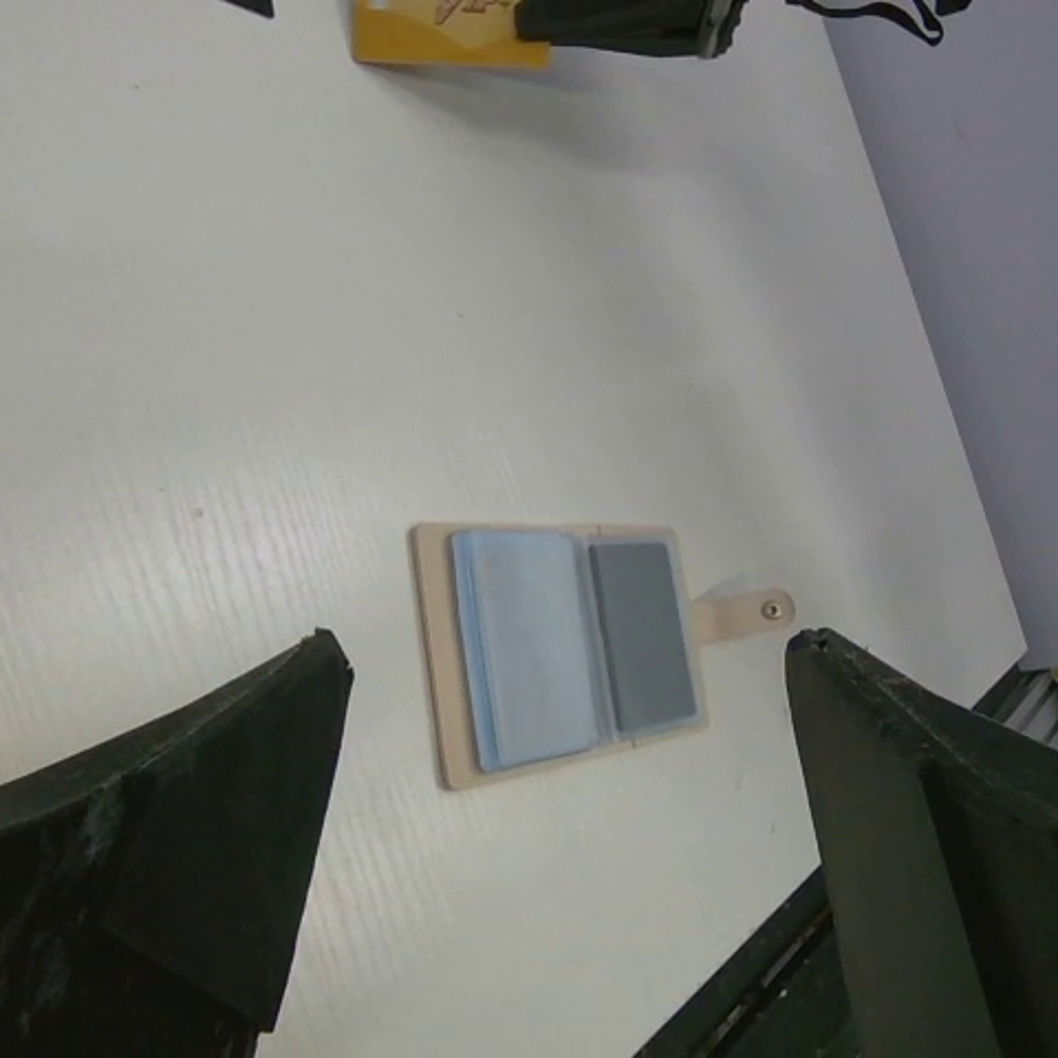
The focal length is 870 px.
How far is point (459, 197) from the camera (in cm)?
40.3
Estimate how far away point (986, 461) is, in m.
0.791
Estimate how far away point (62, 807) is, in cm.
7.4
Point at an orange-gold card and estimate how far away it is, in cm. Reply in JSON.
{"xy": [461, 42], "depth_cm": 38.2}
